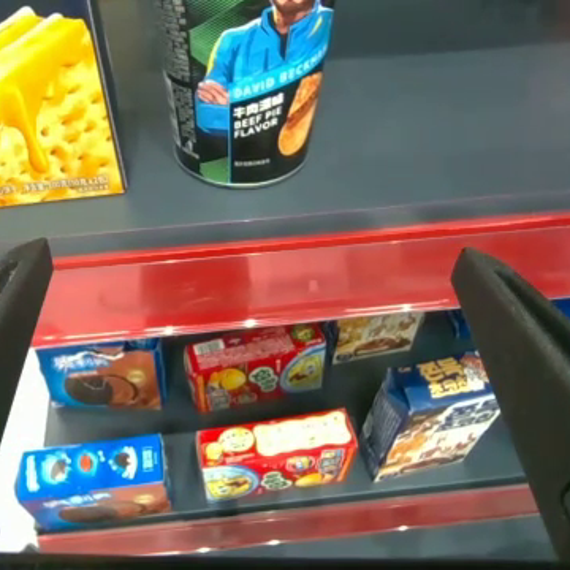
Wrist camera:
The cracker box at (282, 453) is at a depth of 46.6 centimeters.
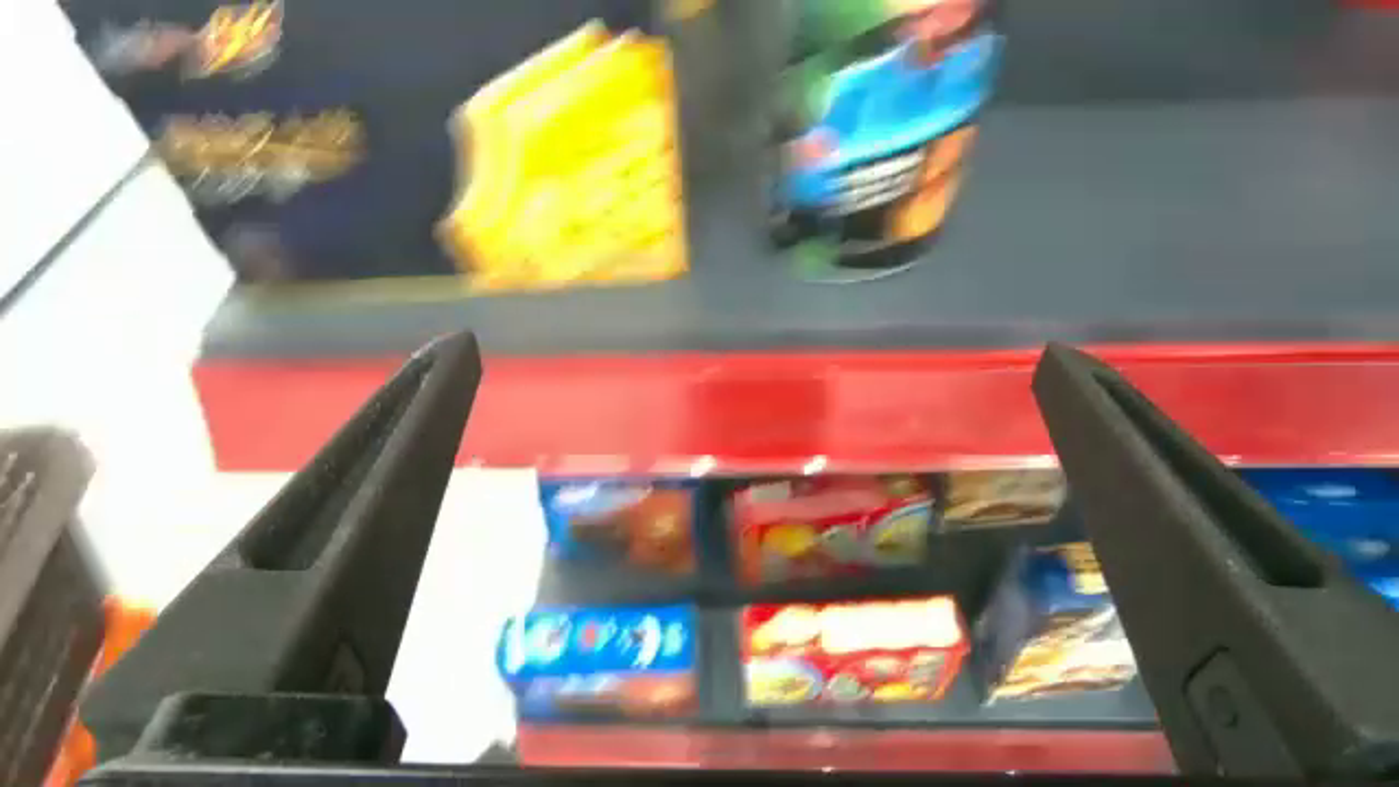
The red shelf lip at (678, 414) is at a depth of 23.2 centimeters.
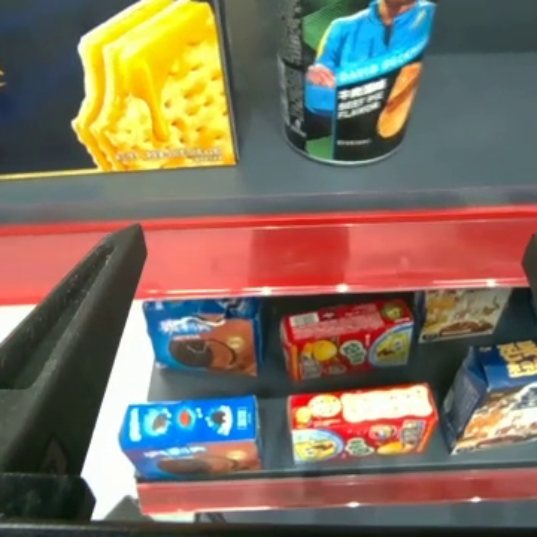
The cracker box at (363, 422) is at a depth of 47.3 centimeters.
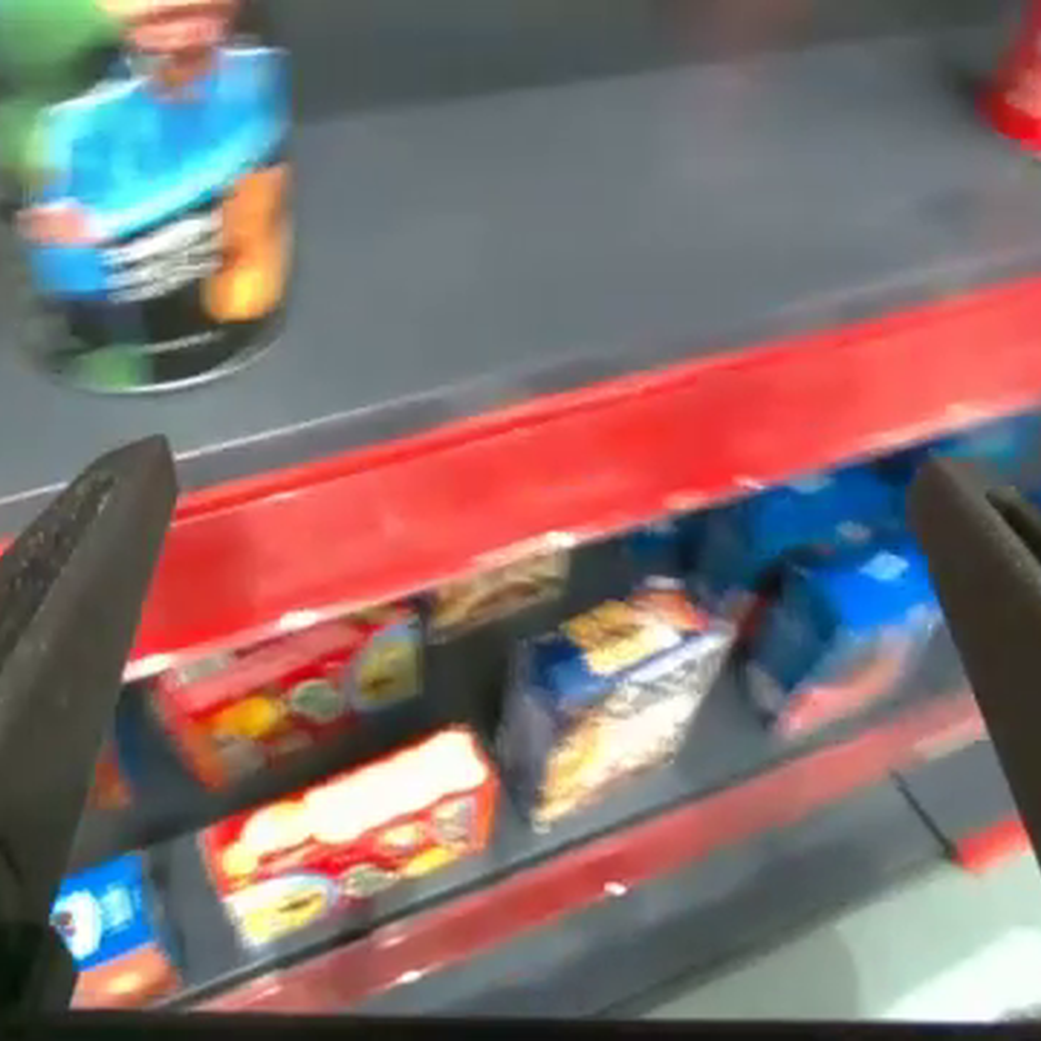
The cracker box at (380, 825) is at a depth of 46.6 centimeters.
